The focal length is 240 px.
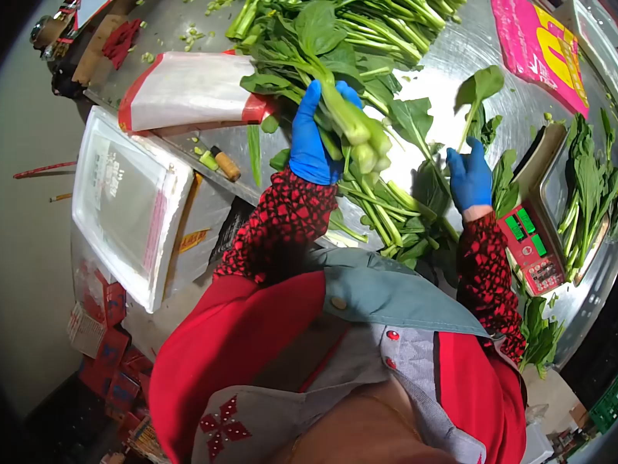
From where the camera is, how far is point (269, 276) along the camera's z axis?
310 millimetres

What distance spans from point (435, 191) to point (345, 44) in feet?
1.03

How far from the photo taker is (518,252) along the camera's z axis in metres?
0.36

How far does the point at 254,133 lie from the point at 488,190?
42.7 centimetres

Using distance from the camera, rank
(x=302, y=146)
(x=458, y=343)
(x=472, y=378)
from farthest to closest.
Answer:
(x=302, y=146), (x=458, y=343), (x=472, y=378)

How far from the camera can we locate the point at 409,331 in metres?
0.20

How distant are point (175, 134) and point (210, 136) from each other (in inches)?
4.07

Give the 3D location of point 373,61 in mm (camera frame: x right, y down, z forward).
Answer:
(118, -329, 357)

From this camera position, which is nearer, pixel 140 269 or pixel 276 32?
pixel 276 32

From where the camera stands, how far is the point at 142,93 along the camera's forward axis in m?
0.35

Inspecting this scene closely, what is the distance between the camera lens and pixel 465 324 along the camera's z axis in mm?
195

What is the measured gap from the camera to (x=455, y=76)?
334mm

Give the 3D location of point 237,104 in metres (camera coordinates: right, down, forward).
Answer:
(-0.141, -0.240, 0.391)

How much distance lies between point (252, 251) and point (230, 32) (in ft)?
1.59

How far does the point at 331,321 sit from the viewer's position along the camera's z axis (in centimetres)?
19.9

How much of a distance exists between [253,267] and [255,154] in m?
0.24

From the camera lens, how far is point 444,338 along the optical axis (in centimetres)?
18.3

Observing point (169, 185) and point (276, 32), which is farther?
point (169, 185)

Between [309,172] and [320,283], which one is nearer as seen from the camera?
[320,283]

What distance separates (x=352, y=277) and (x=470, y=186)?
0.666ft

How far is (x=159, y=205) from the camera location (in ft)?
1.60

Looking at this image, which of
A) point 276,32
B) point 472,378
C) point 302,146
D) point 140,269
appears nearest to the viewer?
point 472,378

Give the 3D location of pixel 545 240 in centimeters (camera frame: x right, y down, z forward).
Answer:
(48.1, 2.2, 30.1)
